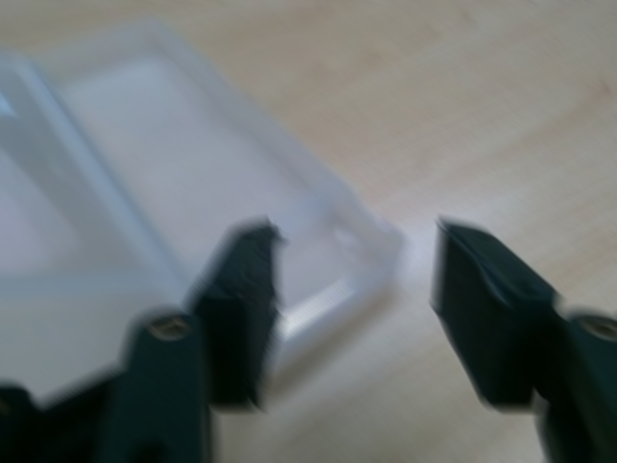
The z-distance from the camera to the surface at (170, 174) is 19.8 cm.
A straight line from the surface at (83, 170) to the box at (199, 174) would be 5.5 cm long.
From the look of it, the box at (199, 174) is 19.8 cm from the camera.
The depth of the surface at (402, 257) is 16.4 cm.
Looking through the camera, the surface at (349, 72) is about 24.5 cm away.
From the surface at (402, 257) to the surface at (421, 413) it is 5.7 cm.
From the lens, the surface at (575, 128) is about 21.4 cm away.
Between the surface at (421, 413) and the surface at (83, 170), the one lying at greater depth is the surface at (83, 170).
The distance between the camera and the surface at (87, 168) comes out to 20.1 cm.
